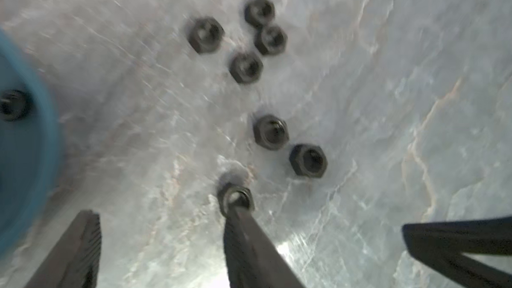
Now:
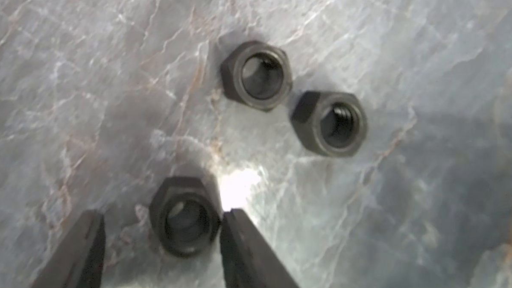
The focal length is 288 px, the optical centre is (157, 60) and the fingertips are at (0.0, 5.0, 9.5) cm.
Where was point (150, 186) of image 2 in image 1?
[216, 185]
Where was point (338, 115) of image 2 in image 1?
[313, 156]
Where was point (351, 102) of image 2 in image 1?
[318, 150]
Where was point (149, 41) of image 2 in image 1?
[218, 110]
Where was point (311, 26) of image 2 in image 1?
[298, 111]
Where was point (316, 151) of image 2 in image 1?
[302, 175]
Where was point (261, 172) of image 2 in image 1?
[273, 185]
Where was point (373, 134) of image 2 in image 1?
[333, 171]
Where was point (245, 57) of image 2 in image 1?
[266, 123]
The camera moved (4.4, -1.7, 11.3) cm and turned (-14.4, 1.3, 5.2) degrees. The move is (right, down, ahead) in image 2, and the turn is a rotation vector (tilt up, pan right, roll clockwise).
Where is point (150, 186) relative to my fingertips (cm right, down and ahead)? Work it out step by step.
Same point in image 1: (216, 185)
Lens distortion: small, but non-square pixels can throw off triangulation
Estimated depth ≈ 10.3 cm
Right of the camera ≈ -0.3 cm
Down from the camera ≈ 4.2 cm
From the fingertips = (right, down, depth) - fingertips = (-0.3, 4.2, 10.3) - (0.0, 5.0, 9.5) = (-0.3, -0.8, 0.8) cm
Between the fingers? maybe
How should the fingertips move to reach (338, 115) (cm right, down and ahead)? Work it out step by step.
Same point in image 1: (313, 156)
Lens distortion: small, but non-square pixels can throw off triangulation
Estimated depth ≈ 10.4 cm
Right of the camera ≈ 6.5 cm
Down from the camera ≈ 1.8 cm
From the fingertips = (right, down, depth) - fingertips = (6.5, 1.8, 10.4) - (0.0, 5.0, 9.5) = (6.5, -3.2, 0.9) cm
Between the fingers? no
